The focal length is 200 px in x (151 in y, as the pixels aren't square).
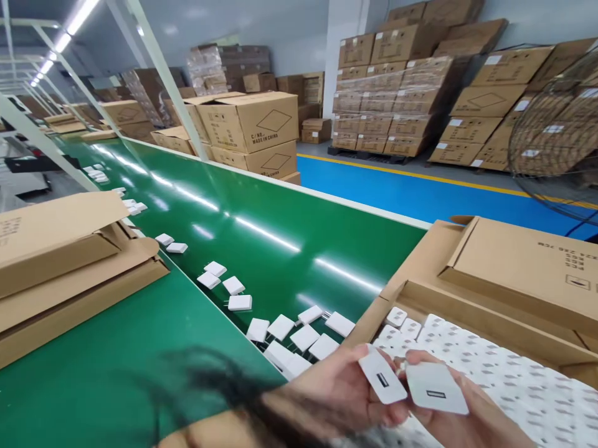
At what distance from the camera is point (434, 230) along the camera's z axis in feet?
1.972

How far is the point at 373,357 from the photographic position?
0.187m

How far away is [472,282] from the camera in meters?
0.421

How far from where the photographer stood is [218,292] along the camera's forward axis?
18.90 inches

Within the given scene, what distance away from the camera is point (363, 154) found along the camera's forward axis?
2581 mm

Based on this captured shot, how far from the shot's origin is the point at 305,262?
1638mm

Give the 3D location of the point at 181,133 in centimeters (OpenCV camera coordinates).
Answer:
(-92.4, -94.2, 147.1)

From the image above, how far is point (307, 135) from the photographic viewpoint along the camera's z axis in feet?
10.277

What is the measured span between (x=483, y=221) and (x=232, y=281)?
0.658 meters

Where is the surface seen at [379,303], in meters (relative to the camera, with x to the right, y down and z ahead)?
(0.168, 0.221, 0.434)

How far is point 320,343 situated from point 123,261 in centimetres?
43.7

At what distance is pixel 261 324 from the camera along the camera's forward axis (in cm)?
39.4

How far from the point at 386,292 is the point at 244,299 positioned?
318 millimetres

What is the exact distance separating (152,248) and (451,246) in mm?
729

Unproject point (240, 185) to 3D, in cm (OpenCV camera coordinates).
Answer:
(-38.5, -33.1, 126.2)

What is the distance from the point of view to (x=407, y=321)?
36.2 centimetres
